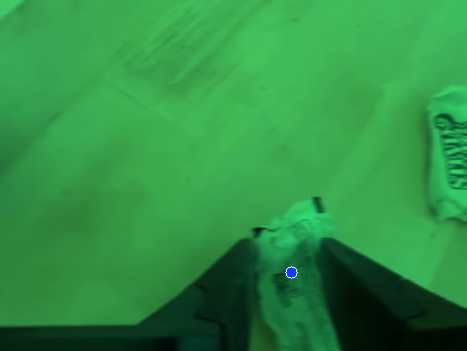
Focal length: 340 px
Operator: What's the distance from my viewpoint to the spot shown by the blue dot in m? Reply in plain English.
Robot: About 0.095 m from the camera.
